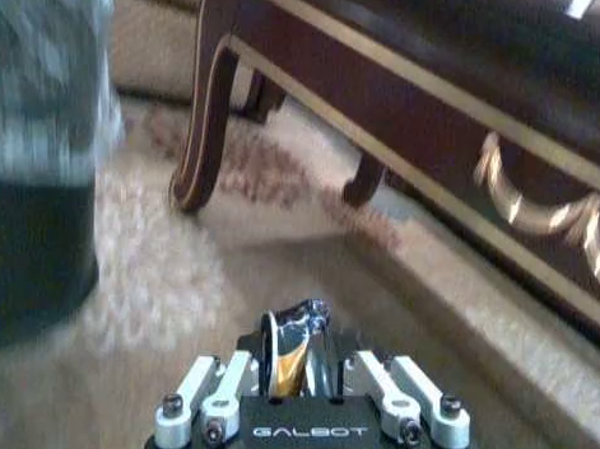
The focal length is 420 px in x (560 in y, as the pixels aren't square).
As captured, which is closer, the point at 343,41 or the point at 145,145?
the point at 343,41

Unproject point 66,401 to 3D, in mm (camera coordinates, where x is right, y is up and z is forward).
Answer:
(-281, -160, 482)

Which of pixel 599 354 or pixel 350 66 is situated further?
pixel 599 354

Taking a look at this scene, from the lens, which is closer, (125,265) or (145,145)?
(125,265)

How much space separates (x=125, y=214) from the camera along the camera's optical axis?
32.44 inches

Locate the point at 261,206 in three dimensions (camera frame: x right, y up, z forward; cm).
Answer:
(-10.6, 3.7, 112.9)

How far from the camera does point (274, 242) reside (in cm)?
100.3

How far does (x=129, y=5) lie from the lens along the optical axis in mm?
1123

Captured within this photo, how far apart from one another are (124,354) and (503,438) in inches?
27.41

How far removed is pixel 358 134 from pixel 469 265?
1.019 m

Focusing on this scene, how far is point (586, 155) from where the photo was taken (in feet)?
1.457

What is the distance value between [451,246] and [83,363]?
133.6cm

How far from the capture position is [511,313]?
131.5cm

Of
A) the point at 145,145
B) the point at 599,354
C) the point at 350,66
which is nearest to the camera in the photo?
the point at 350,66

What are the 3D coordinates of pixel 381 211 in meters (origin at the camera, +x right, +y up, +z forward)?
(0.295, 0.035, 1.525)

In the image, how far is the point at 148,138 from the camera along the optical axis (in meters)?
1.144

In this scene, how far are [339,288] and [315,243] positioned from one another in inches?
6.09

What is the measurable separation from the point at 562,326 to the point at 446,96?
117.5 centimetres

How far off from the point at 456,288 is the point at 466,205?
820 mm

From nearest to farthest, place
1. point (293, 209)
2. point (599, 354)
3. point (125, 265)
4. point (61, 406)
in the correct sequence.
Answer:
point (61, 406), point (125, 265), point (293, 209), point (599, 354)

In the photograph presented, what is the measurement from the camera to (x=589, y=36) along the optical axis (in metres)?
0.418

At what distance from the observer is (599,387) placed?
1171mm

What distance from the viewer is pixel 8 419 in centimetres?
43.7
